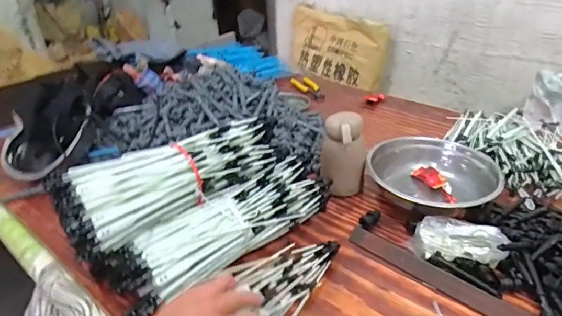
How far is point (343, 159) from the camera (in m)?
0.694
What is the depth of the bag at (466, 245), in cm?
59.2
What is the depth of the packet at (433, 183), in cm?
74.8
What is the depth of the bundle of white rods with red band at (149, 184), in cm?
57.6
